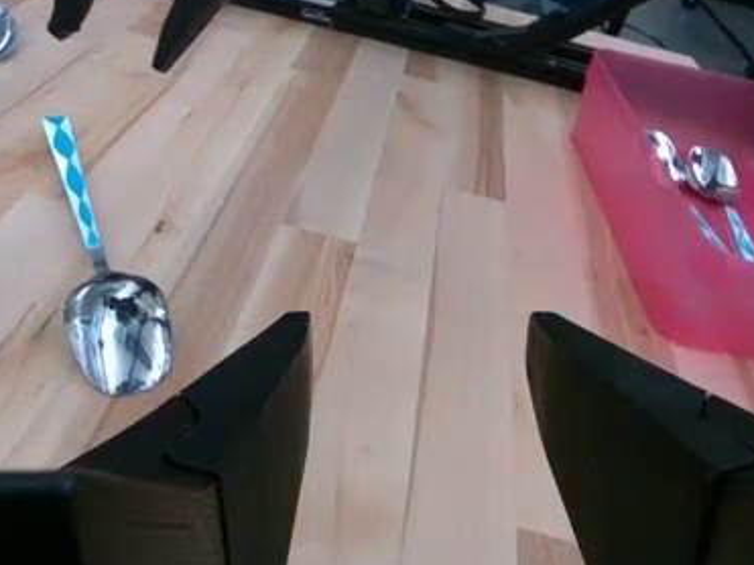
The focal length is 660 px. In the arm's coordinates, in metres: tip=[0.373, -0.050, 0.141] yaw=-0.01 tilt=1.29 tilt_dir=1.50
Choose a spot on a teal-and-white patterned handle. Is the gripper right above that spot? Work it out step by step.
Teal-and-white patterned handle: at (78, 187)
Going straight down, the gripper lands: below the picture
Gap right in the picture: about -0.132 m
Gap up in the picture: about 0.210 m
Picture right, in the arm's axes = (cos(yaw), sin(yaw)) = (cos(-0.01), sin(-0.01)) = (1.000, -0.010)
Picture up, in the arm's axes = (-sin(yaw), cos(yaw)) = (0.010, 1.000)
Move = gap right * picture right + gap up * picture up = -0.132 * (1.000, -0.010) + 0.210 * (0.010, 1.000) = (-0.130, 0.211) m
New position = tip + move = (0.373, -0.050) + (-0.130, 0.211) = (0.243, 0.161) m
Distance to move = sqrt((-0.130)^2 + 0.211^2) = 0.248 m
Lined up (within 0.02 m)? 0.248 >= 0.02, so no
